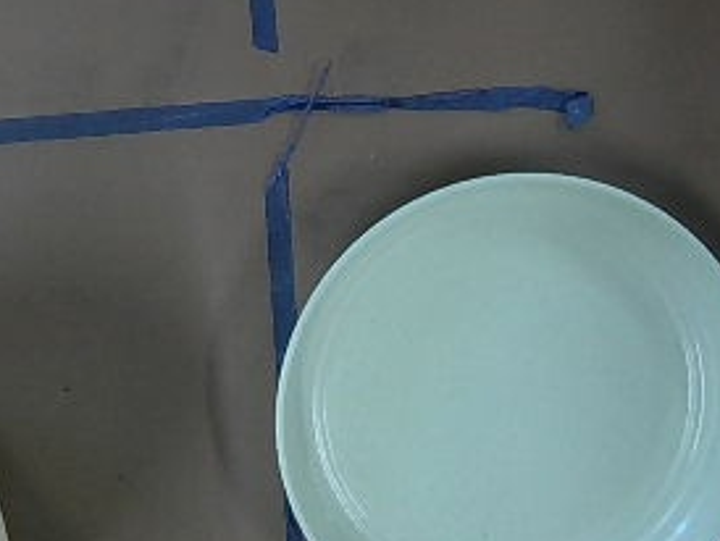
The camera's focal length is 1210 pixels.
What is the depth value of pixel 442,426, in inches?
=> Depth: 20.5 inches.
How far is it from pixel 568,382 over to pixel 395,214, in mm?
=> That's roughly 106 millimetres.
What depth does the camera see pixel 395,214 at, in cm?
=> Estimated at 48.8 centimetres.
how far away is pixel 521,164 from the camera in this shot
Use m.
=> It's roughly 0.509 metres from the lens.
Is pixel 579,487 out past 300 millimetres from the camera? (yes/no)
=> Yes.
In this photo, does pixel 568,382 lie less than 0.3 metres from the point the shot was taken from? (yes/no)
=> No.
